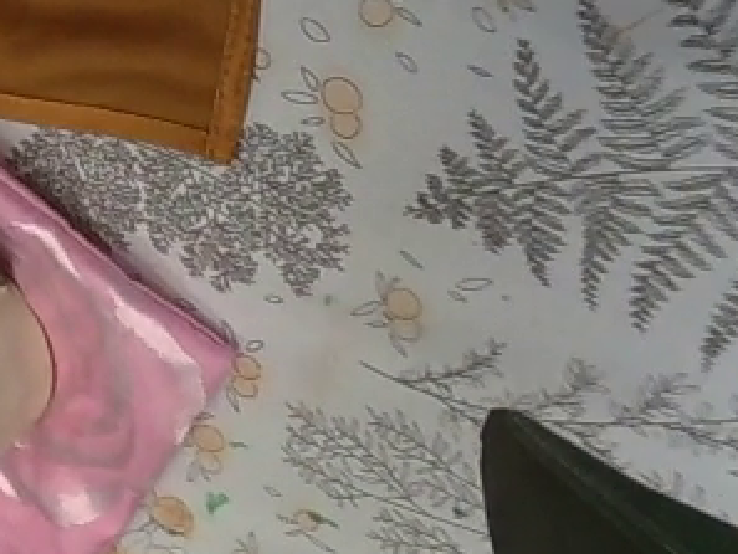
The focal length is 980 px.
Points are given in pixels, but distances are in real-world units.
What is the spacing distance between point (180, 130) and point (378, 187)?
58 mm

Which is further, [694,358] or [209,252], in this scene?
[209,252]

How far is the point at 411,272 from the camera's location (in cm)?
27.1

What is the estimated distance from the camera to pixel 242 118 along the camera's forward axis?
26.9 centimetres

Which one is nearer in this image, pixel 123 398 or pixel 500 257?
pixel 500 257

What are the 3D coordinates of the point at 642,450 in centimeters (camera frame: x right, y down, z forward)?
(7.1, 4.6, 26.6)

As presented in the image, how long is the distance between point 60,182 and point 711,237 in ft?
0.63

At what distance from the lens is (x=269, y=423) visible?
313 millimetres

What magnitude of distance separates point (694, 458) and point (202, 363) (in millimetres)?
140

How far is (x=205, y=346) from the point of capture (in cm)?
29.7

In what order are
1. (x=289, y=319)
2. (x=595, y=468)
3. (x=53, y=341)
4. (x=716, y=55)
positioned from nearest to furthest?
(x=595, y=468), (x=716, y=55), (x=289, y=319), (x=53, y=341)

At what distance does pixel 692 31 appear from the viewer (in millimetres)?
220

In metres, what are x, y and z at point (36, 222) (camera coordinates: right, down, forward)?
(-0.102, -0.017, 0.290)

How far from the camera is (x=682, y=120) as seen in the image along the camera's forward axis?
228 millimetres

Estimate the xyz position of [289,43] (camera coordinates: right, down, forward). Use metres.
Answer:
(-0.021, -0.061, 0.256)

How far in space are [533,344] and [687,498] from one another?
57 millimetres

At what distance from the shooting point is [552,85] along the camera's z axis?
23.6 centimetres

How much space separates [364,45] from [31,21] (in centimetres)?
9.5

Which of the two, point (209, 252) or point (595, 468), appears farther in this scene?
point (209, 252)

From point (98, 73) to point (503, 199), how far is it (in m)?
0.12

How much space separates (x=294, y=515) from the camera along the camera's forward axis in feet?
1.07

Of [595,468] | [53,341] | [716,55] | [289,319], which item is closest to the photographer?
[595,468]

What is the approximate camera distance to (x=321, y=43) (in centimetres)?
25.3
